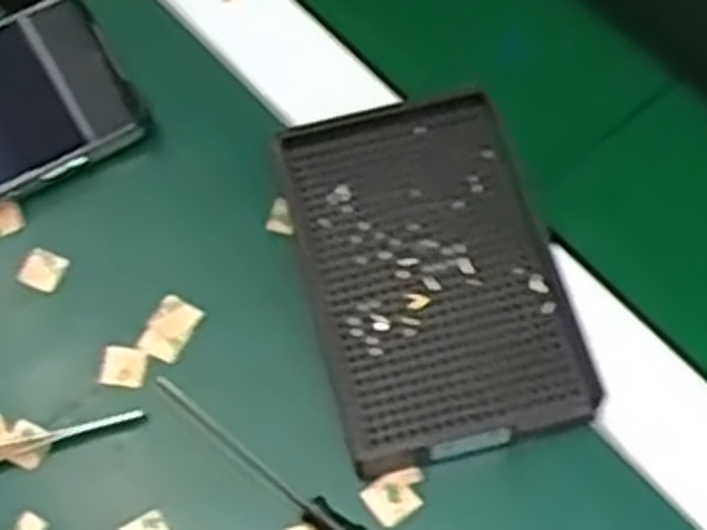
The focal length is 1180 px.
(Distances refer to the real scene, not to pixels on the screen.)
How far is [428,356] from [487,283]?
0.035 metres

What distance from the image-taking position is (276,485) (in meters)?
0.417

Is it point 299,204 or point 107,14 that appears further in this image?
point 107,14

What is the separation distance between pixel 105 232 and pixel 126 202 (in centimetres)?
1.5

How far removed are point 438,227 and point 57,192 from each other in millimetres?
155

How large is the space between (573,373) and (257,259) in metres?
0.132

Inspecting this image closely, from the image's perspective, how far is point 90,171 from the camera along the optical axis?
1.563 ft

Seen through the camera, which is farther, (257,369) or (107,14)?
(107,14)

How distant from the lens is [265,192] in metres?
0.474

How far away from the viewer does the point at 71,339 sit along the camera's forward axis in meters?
0.467

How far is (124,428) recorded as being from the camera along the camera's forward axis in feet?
1.405

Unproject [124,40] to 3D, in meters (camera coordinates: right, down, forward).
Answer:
(-0.099, -0.097, 0.505)

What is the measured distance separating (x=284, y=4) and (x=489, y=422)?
0.222 meters

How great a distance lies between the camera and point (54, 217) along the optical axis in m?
0.472

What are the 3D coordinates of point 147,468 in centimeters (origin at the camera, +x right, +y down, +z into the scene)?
(-7.5, 7.4, 42.3)

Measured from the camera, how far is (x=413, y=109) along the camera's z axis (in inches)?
18.29

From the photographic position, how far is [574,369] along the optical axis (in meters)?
0.420

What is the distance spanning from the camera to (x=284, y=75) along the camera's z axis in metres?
0.558

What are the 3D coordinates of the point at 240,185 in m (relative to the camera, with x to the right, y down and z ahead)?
(-0.047, -0.033, 0.482)

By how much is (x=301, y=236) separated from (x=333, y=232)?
0.015m
